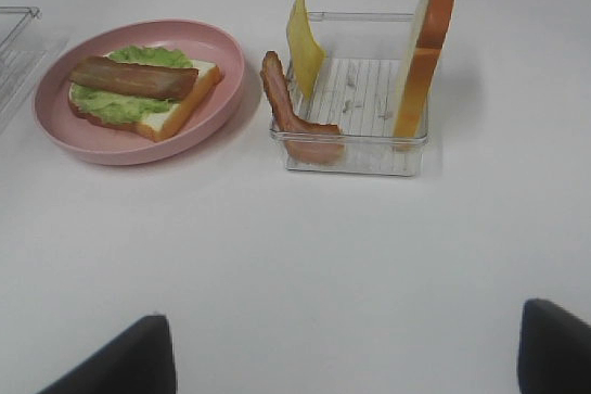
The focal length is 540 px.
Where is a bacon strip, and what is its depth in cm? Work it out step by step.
Position in the image: (94, 72)
Endpoints: (72, 70), (192, 85)
Apparent span = √((192 − 72)² + (85 − 70)²) = 121 px
Real span ≈ 12.5 cm
Depth = focal length × real span / apparent span = 540 × 12.5 / 121 = 55.8 cm
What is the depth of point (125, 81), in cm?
53.6
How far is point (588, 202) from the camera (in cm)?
44.8
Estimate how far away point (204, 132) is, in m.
0.499
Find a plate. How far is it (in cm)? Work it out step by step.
Position in the image: (97, 144)
Endpoints: (39, 123), (244, 62)
Apparent span = √((244 − 39)² + (123 − 62)²) = 214 px
Real span ≈ 20.1 cm
Depth = focal length × real span / apparent span = 540 × 20.1 / 214 = 50.7 cm
